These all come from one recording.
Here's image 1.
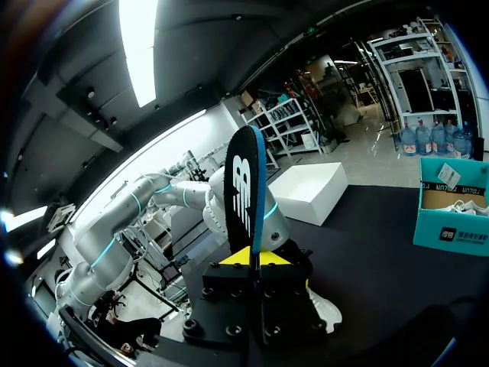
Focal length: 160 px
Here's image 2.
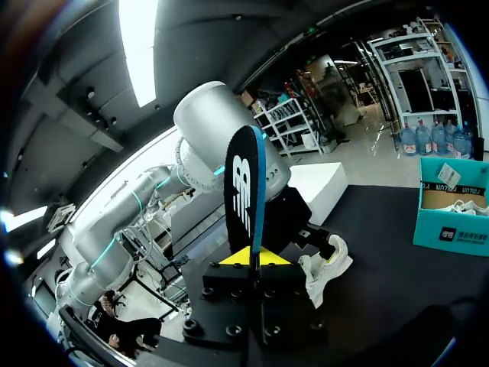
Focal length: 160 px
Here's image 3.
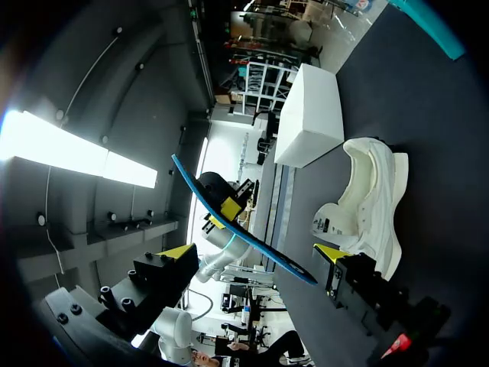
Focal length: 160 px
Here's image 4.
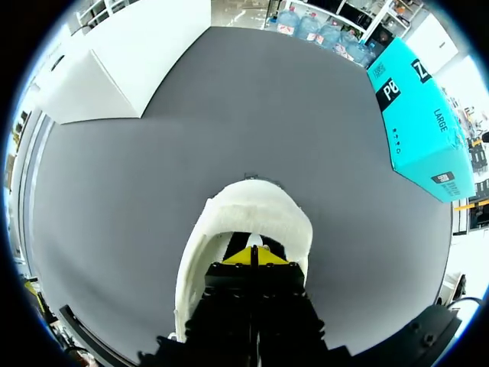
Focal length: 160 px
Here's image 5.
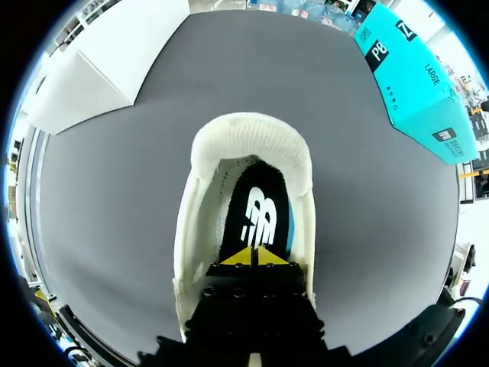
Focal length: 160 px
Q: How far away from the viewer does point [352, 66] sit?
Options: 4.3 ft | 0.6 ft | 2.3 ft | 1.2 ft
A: 0.6 ft
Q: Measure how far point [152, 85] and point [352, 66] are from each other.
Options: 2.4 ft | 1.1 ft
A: 1.1 ft
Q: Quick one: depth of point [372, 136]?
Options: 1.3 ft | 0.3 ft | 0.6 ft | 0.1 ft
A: 0.6 ft
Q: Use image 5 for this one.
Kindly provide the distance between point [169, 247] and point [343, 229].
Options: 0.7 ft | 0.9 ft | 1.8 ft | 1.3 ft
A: 0.7 ft
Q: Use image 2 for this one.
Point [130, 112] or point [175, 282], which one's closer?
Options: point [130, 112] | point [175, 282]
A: point [175, 282]
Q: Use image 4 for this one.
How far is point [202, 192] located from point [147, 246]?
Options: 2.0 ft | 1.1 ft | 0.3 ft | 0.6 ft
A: 0.3 ft
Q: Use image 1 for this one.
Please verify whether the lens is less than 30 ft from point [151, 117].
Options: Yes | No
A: Yes
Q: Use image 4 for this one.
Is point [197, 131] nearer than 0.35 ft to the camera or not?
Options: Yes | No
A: No
